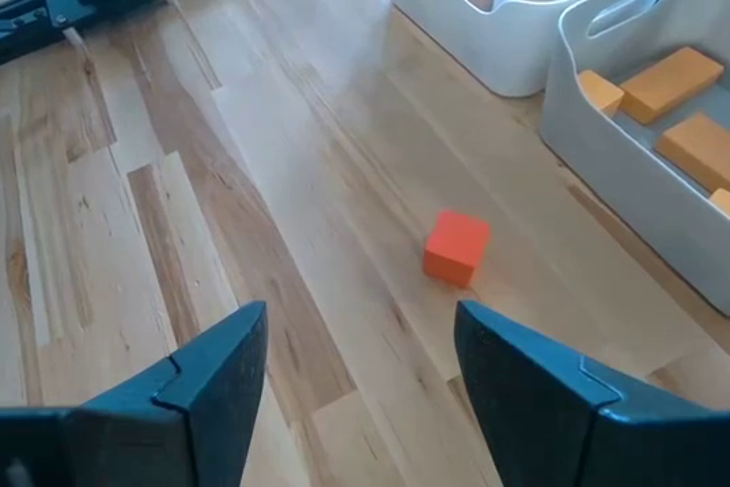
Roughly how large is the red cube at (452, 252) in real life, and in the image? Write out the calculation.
Actual size ~ 4.0 cm
Edges: (444, 280), (465, 215)
Apparent size = sqrt((465 - 444)**2 + (280 - 215)**2) = 68 px
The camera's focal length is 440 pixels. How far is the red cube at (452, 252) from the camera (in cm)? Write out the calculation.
Distance from the camera = focal length * actual size / apparent size = 440 * 4.0 / 68 = 25.9 cm
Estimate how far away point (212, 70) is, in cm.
39.6
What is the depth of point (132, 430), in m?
0.05
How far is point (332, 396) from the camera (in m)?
0.24
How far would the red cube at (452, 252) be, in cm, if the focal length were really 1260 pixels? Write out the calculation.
Distance from the camera = focal length * actual size / apparent size = 1260 * 4.0 / 68 = 74.1 cm
